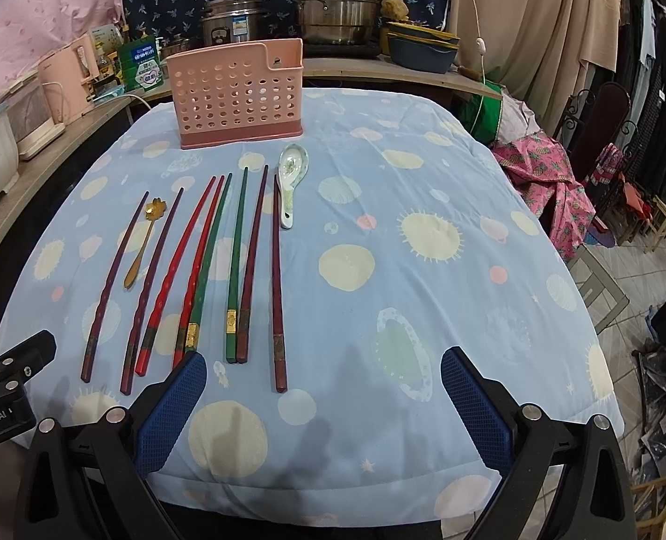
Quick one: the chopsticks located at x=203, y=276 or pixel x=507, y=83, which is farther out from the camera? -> pixel x=507, y=83
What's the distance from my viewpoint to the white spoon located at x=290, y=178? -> 0.310 m
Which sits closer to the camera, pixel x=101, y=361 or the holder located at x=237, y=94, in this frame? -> pixel x=101, y=361
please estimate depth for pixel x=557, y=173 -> 0.686 m
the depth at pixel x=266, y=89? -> 0.324 m
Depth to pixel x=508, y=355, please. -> 0.193 m
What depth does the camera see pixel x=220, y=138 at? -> 0.362 m
